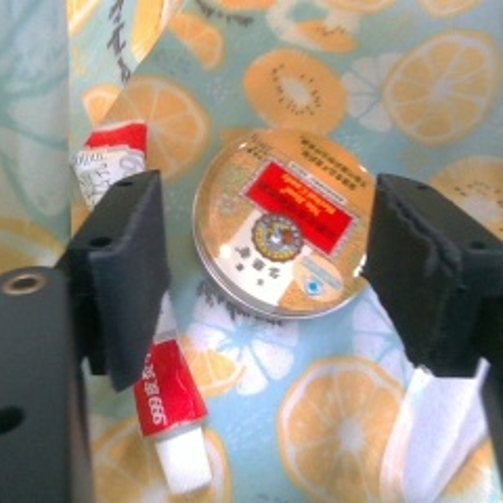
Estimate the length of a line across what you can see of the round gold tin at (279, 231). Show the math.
Actual span ≈ 7.1 cm
Opposite edges: (270, 317), (291, 130)
Span in pixels = √((291 - 270)² + (317 - 130)²) = 188 px
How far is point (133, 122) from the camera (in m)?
0.181
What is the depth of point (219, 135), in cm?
19.3
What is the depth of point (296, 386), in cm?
16.4
